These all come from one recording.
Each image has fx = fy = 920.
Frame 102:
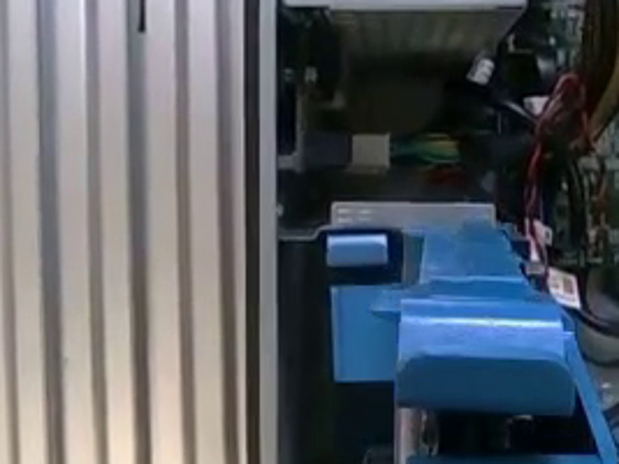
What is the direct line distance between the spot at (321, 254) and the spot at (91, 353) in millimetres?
188

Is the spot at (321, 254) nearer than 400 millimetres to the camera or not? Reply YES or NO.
YES

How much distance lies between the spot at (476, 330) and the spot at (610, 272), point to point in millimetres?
294

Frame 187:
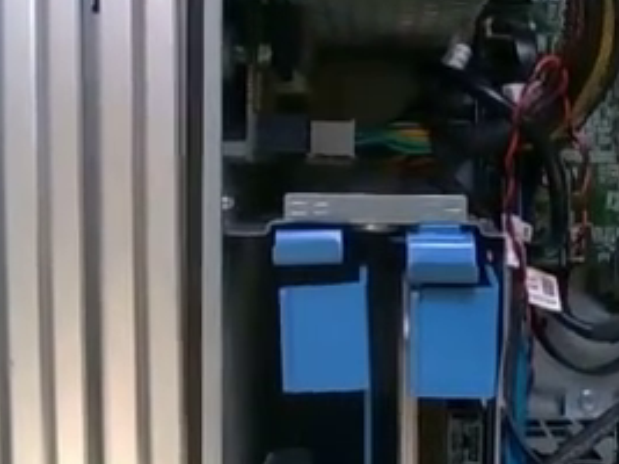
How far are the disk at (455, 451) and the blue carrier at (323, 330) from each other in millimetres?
43

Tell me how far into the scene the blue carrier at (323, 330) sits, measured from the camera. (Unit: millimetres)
223

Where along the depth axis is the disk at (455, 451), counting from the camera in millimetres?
221

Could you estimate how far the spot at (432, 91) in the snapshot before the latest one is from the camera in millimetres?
371

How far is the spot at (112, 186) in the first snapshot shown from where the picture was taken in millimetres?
403

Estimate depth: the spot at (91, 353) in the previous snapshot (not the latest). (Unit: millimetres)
407

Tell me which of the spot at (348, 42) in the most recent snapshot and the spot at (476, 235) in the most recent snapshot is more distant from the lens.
spot at (348, 42) in the most recent snapshot

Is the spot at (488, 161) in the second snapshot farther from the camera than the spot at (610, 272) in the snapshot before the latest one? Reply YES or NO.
NO

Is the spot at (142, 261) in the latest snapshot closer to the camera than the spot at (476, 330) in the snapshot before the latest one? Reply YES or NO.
NO

